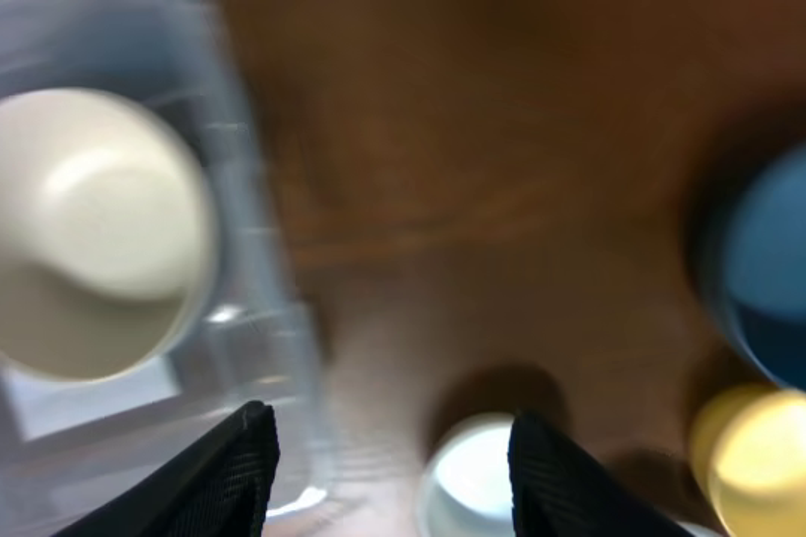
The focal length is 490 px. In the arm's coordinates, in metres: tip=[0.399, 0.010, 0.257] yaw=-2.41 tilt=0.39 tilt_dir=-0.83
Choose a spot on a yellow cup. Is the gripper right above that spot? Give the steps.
Yellow cup: at (776, 439)
Where the gripper would land: (390, 299)
Gap right in the picture ~ 0.295 m
Gap up in the picture ~ -0.105 m
Picture right, in the arm's axes = (cos(yaw), sin(yaw)) = (cos(-2.41), sin(-2.41)) = (-0.744, -0.668)
Picture up, in the arm's axes = (-sin(yaw), cos(yaw)) = (0.668, -0.744)
Move = gap right * picture right + gap up * picture up = 0.295 * (-0.744, -0.668) + (-0.105) * (0.668, -0.744) = (-0.290, -0.119) m
New position = tip + move = (0.399, 0.010) + (-0.290, -0.119) = (0.109, -0.109) m
Distance to move = sqrt((-0.290)**2 + (-0.119)**2) = 0.313 m
Lined up (within 0.02 m)? 0.313 >= 0.02, so no
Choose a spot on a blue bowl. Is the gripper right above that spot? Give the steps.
Blue bowl: at (784, 260)
Where the gripper would land: (390, 299)
Gap right in the picture ~ 0.291 m
Gap up in the picture ~ 0.031 m
Picture right, in the arm's axes = (cos(yaw), sin(yaw)) = (cos(-2.41), sin(-2.41)) = (-0.744, -0.668)
Picture up, in the arm's axes = (-sin(yaw), cos(yaw)) = (0.668, -0.744)
Move = gap right * picture right + gap up * picture up = 0.291 * (-0.744, -0.668) + 0.031 * (0.668, -0.744) = (-0.196, -0.217) m
New position = tip + move = (0.399, 0.010) + (-0.196, -0.217) = (0.203, -0.207) m
Distance to move = sqrt((-0.196)**2 + (-0.217)**2) = 0.292 m
Lined up (within 0.02 m)? 0.292 >= 0.02, so no
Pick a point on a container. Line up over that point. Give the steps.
Container: at (35, 446)
Where the gripper would land: (390, 299)
Gap right in the picture ~ -0.277 m
Gap up in the picture ~ -0.118 m
Picture right, in the arm's axes = (cos(yaw), sin(yaw)) = (cos(-2.41), sin(-2.41)) = (-0.744, -0.668)
Picture up, in the arm's axes = (-sin(yaw), cos(yaw)) = (0.668, -0.744)
Move = gap right * picture right + gap up * picture up = -0.277 * (-0.744, -0.668) + (-0.118) * (0.668, -0.744) = (0.127, 0.273) m
New position = tip + move = (0.399, 0.010) + (0.127, 0.273) = (0.526, 0.283) m
Distance to move = sqrt(0.127**2 + 0.273**2) = 0.301 m
Lined up before the move (within 0.02 m)? 0.301 >= 0.02, so no
